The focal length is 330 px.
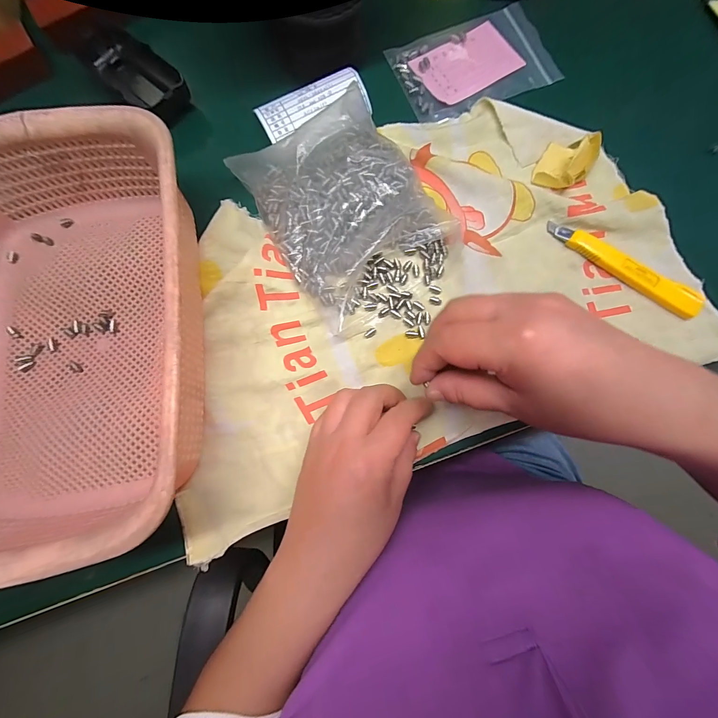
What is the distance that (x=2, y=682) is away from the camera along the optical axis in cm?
108.1

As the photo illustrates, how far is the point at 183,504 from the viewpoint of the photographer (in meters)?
0.250

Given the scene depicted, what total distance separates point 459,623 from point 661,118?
2.052 feet

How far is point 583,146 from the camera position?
0.271 meters

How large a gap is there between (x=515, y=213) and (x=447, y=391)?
196 millimetres

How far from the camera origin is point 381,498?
0.194 metres

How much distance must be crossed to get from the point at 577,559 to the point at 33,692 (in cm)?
192.9

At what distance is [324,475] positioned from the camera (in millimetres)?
200

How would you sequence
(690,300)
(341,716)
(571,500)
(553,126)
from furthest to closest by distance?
(553,126) → (690,300) → (571,500) → (341,716)

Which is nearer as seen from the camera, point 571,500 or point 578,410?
point 578,410

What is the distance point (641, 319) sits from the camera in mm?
269

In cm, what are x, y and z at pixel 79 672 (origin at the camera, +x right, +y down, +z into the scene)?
(-104.4, 117.2, 125.2)

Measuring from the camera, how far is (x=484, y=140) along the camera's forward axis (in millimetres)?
306

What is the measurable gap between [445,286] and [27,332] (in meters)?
0.355

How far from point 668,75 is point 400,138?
1.251 ft

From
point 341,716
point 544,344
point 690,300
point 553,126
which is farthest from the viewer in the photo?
point 553,126

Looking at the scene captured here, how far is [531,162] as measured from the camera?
29.8 centimetres

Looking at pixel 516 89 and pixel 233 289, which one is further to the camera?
pixel 516 89

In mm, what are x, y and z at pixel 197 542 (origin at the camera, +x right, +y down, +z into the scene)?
(-119, 136, 245)

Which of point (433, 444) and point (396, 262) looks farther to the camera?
point (396, 262)

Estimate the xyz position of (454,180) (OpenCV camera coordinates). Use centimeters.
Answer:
(8.7, -16.2, 29.2)

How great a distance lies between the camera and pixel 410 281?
0.281 metres

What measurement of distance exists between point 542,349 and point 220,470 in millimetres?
237
